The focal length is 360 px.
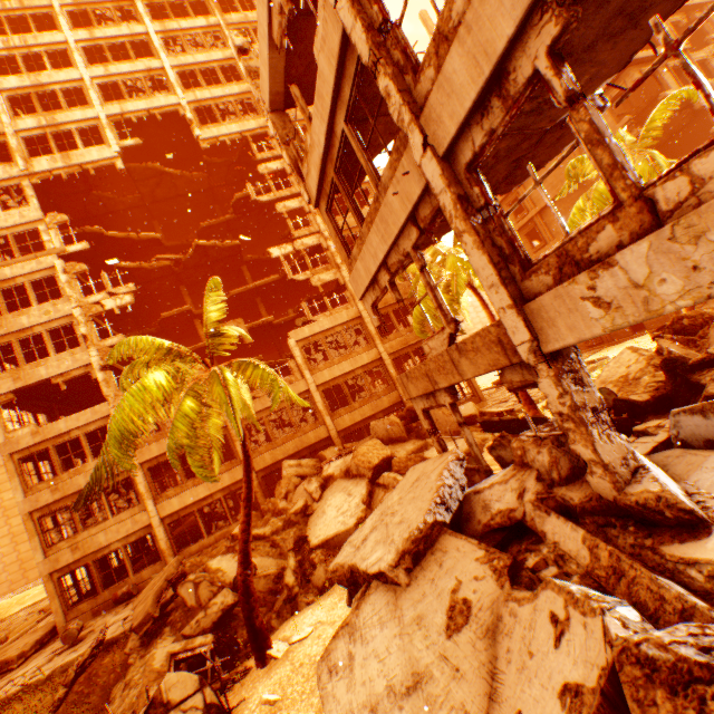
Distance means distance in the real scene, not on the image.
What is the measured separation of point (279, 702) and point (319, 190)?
10.7 metres

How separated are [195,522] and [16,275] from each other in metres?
23.5

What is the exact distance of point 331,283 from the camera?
33938mm

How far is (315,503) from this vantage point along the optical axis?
15250mm

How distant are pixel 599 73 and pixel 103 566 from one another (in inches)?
1151

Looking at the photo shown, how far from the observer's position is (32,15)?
2323cm

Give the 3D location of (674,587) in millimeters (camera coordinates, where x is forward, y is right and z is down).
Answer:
(3303, 2936, 2131)

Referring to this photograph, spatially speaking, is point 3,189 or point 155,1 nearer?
point 3,189

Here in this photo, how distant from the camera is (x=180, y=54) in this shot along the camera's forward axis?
26.9 metres

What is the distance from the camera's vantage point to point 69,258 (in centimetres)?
2080

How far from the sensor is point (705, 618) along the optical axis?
117 inches

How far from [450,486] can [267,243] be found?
32063mm

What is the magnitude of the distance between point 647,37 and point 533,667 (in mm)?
7247

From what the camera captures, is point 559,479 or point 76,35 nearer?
point 559,479

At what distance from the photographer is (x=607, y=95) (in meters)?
22.4

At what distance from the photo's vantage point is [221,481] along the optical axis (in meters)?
19.2

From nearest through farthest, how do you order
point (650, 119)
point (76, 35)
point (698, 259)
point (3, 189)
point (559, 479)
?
1. point (698, 259)
2. point (559, 479)
3. point (650, 119)
4. point (3, 189)
5. point (76, 35)

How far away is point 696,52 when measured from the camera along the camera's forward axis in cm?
2288

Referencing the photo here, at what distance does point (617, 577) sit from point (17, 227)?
2884 cm

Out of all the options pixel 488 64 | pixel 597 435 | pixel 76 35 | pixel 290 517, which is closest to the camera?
pixel 488 64

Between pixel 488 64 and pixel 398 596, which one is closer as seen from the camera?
pixel 488 64

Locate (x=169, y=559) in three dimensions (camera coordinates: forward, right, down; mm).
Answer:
(17781, -9363, 10085)

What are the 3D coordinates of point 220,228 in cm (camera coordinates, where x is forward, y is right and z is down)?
(2869, -1098, -1035)
